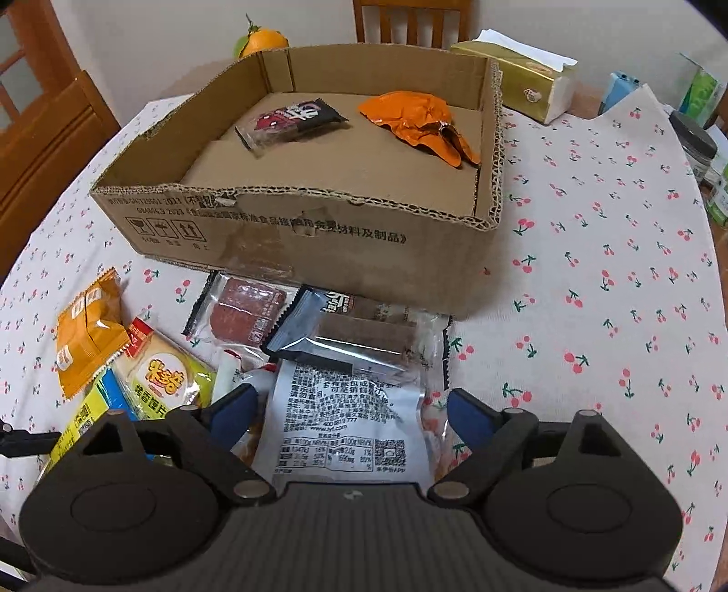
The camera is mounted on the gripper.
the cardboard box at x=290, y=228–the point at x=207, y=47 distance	59 in.
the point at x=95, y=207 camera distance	12 in.
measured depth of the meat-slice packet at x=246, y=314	8 in.
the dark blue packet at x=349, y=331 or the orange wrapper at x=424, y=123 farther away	The orange wrapper.
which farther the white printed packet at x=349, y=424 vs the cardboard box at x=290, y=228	The cardboard box.
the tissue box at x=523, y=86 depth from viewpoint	10 in.
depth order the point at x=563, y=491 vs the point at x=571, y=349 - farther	The point at x=571, y=349.
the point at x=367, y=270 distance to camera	7 in.
